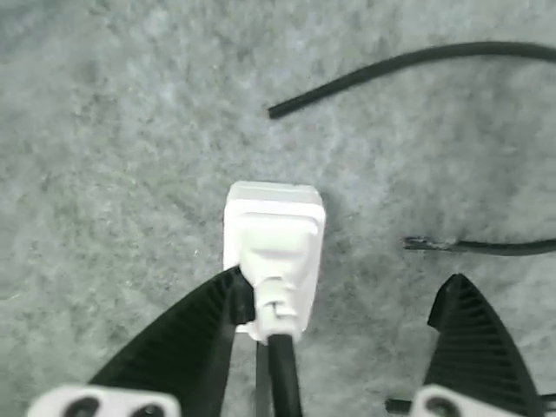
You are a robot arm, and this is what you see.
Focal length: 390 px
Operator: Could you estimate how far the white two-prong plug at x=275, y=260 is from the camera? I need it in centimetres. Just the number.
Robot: 11.2
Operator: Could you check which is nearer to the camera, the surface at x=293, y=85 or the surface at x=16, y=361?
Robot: surface at x=293, y=85
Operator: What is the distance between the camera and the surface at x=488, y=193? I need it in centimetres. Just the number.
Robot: 13.3
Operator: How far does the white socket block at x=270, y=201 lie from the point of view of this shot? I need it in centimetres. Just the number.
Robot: 11.3
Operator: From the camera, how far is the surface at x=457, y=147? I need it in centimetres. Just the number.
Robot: 12.7
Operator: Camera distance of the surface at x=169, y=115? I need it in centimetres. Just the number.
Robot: 12.1
